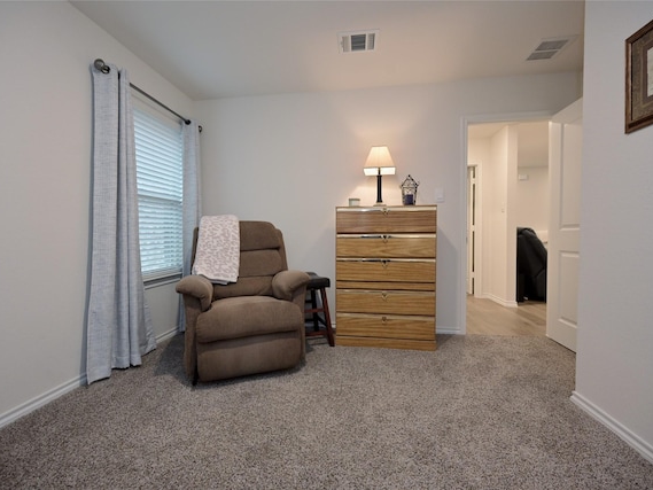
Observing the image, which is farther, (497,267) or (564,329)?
(497,267)

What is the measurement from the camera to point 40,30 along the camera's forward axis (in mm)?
1581

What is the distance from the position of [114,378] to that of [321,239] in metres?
1.93

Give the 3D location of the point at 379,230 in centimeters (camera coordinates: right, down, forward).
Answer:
(42, -12, 243)

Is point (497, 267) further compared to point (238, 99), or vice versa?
point (497, 267)

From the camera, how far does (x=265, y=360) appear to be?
187 centimetres

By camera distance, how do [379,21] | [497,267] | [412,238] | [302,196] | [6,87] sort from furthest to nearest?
[497,267], [302,196], [412,238], [379,21], [6,87]

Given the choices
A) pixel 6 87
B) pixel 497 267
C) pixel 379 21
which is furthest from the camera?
pixel 497 267

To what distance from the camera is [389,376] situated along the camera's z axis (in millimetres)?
1937

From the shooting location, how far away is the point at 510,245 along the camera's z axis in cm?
395

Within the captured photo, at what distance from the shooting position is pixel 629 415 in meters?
1.34

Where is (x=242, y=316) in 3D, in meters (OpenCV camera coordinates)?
(-0.51, 0.43, 1.80)

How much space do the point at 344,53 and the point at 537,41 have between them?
4.51 feet

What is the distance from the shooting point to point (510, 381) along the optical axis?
1.89 m

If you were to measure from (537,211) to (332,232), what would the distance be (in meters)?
5.17

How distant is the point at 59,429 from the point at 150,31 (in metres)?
2.39

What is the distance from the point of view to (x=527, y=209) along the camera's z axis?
6083 mm

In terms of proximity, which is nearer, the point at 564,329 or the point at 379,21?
the point at 379,21

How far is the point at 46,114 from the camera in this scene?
1611 mm

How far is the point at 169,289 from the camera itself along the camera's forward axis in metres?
2.69

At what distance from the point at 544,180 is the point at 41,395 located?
25.1ft

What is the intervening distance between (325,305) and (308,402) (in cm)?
102

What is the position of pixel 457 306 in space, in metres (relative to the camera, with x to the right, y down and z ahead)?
(1.19, 0.57, 2.81)
